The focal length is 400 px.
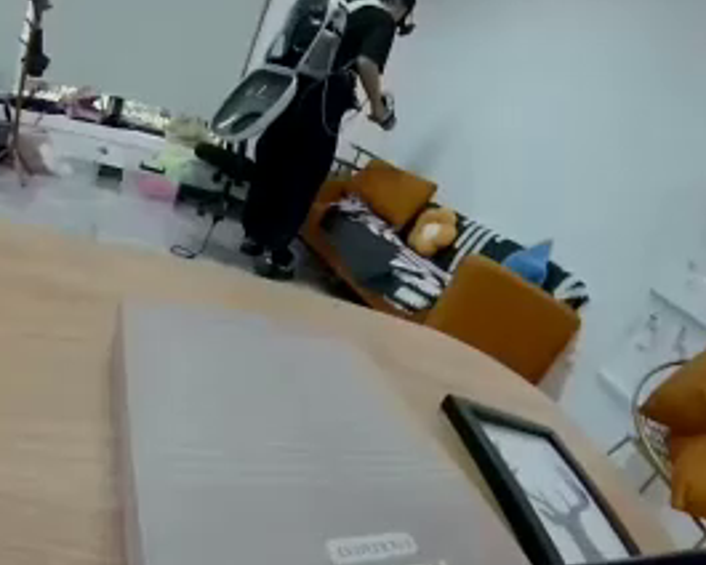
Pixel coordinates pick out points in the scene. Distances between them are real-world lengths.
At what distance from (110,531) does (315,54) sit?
6.645 ft

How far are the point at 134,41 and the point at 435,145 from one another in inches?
91.90

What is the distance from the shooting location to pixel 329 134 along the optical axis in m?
2.013

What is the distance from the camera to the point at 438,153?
8.658 feet

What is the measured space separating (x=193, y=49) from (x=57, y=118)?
1187 millimetres

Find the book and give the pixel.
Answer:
(249,510)

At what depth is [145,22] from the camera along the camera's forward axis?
2.745 metres

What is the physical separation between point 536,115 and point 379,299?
4.323 ft

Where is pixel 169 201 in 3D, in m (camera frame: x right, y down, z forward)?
(-1.210, -0.607, 2.620)

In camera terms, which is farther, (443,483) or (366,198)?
(366,198)

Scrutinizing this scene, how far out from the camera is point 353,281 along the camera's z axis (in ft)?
6.047

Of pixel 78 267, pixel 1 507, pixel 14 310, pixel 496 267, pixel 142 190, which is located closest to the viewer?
pixel 1 507

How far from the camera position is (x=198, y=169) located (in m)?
2.892

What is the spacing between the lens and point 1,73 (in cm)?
234.7

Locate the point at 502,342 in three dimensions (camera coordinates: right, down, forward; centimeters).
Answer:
(54.1, 19.7, 149.8)

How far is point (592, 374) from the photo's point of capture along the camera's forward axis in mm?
1526

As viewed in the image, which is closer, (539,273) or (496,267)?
(496,267)

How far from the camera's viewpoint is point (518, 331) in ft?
4.960
